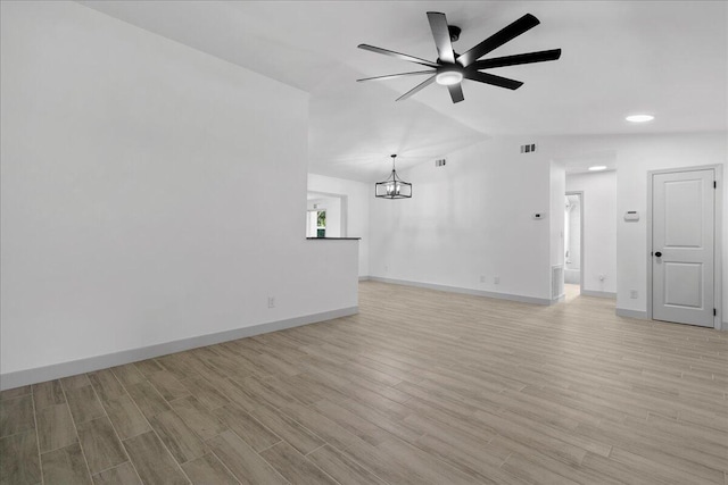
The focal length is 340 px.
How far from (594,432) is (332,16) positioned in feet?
11.8

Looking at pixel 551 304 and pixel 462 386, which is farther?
pixel 551 304

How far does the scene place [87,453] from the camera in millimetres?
1771

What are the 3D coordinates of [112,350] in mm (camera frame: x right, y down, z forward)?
(-2195, 942, 2959)

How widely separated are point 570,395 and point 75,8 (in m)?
4.96

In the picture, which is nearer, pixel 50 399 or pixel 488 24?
pixel 50 399

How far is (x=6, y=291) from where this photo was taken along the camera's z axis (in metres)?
2.52

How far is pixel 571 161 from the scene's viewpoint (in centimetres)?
609

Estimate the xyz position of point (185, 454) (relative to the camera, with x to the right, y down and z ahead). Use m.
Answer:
(-0.92, 1.10, 1.76)

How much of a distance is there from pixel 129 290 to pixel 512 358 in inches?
143

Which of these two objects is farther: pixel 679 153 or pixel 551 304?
pixel 551 304

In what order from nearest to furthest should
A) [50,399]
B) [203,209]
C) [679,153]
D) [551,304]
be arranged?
[50,399] < [203,209] < [679,153] < [551,304]

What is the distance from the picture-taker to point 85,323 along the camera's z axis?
9.35 feet

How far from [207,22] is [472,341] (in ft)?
13.7

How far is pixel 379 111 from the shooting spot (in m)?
5.34

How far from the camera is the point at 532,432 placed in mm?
1996

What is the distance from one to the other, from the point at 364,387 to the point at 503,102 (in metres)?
4.09

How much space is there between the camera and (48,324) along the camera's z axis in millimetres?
2684

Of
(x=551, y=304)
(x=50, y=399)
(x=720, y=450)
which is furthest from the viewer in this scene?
(x=551, y=304)

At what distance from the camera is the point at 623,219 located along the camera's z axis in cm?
526

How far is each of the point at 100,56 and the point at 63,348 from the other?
97.6 inches

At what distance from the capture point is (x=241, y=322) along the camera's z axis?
384cm

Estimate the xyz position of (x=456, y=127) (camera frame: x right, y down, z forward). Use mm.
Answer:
(1694, -2100, 6207)
